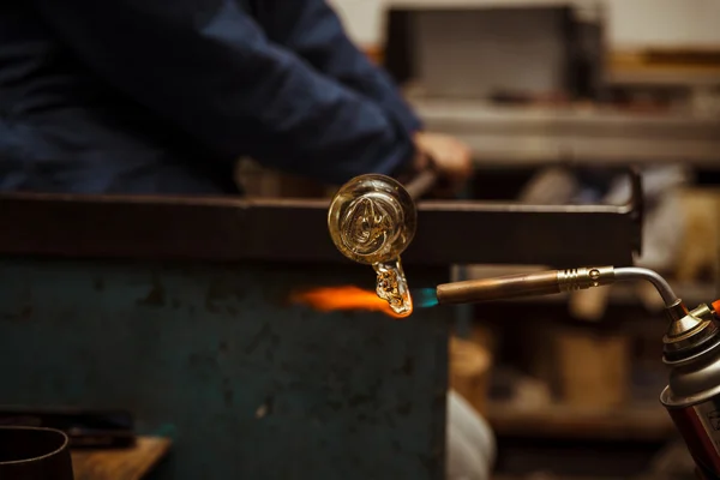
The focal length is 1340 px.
Operator: Can u tell how long the molten glass piece at (376, 232) is
Robot: 12.1cm.
Operator: Measure longest side of the metal tube at (553, 286).
Robot: 18.9cm.
Operator: Can I get the width of the molten glass piece at (376, 232)?
Robot: 7.1cm.
Operator: Let me know the depth of the metal tube at (553, 286).
Robot: 109.6cm.
Operator: Give the depth of the molten glass piece at (376, 232) relative to the camera.
Robot: 110.9cm.
Operator: how wide is the metal tube at (553, 286), more than 3cm?
Robot: No.
